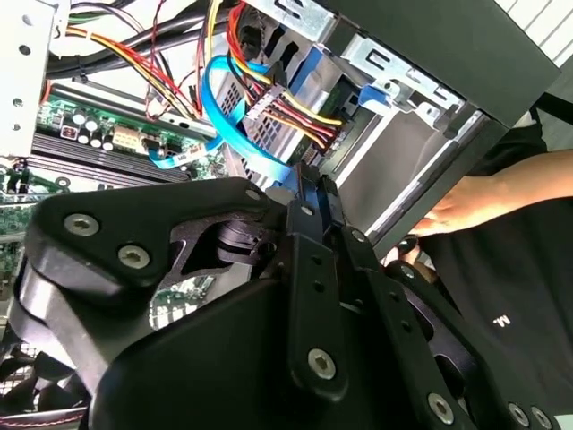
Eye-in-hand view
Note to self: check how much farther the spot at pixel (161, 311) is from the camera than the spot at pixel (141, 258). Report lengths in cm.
38.7 centimetres.

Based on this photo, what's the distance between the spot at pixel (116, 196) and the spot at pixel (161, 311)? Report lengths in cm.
41.7 centimetres.

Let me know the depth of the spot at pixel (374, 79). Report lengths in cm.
17.1 centimetres.

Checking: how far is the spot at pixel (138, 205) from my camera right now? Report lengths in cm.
8.4 centimetres.

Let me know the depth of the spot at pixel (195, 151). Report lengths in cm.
27.4 centimetres.

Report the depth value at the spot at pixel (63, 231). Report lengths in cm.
6.7 centimetres.

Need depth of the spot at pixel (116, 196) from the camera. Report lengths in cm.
8.3 centimetres.

